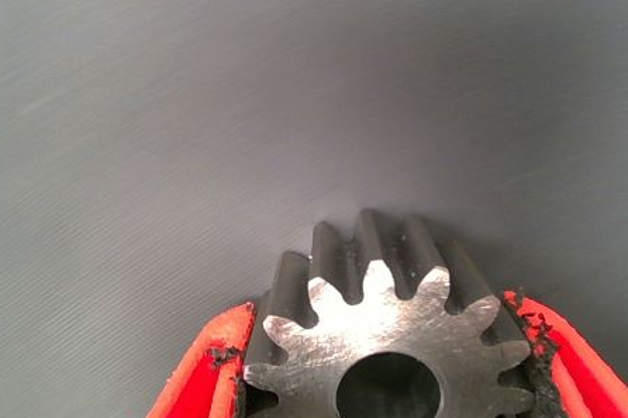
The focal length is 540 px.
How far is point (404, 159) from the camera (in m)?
0.096
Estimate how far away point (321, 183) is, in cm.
9.7
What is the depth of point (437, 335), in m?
0.074
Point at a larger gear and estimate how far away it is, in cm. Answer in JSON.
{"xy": [385, 383], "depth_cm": 8.8}
